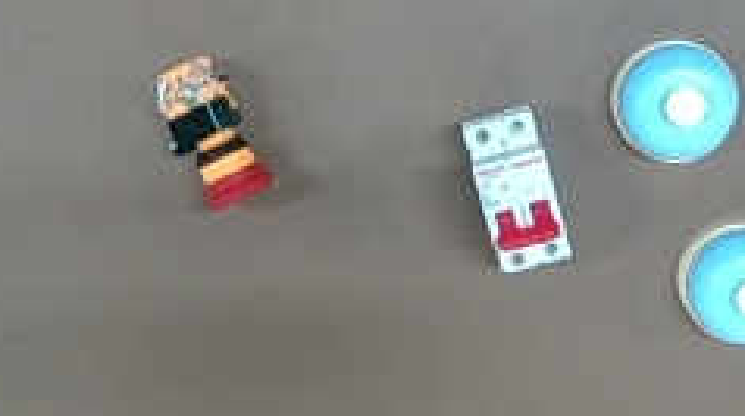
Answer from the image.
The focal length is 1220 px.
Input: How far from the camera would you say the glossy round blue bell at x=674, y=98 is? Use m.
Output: Approx. 0.598m
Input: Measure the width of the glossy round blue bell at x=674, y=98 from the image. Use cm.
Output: Approx. 6.2cm
